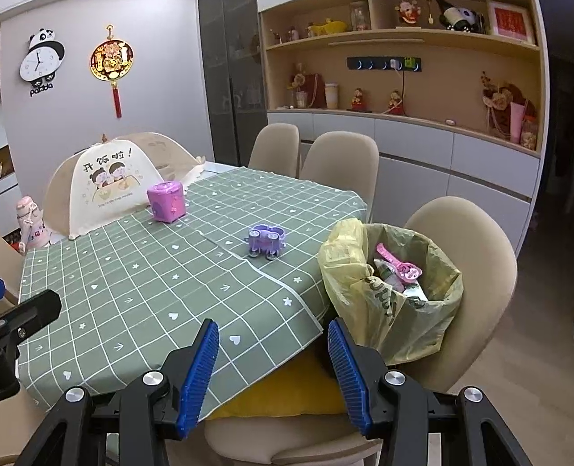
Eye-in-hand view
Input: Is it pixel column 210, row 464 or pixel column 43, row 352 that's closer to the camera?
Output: Pixel column 43, row 352, by the look of it.
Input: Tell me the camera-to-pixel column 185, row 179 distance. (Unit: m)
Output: 0.964 metres.
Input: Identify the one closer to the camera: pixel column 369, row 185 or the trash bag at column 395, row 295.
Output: That would be the trash bag at column 395, row 295.
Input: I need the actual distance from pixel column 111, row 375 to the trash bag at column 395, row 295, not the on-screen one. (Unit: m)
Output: I'd say 0.398 metres.
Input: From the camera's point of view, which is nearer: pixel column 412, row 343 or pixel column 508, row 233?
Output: Going with pixel column 412, row 343.
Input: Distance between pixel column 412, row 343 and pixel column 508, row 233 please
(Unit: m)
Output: My estimate is 1.017 metres.
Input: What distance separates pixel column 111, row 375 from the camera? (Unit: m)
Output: The camera is 0.278 metres from pixel column 111, row 375.
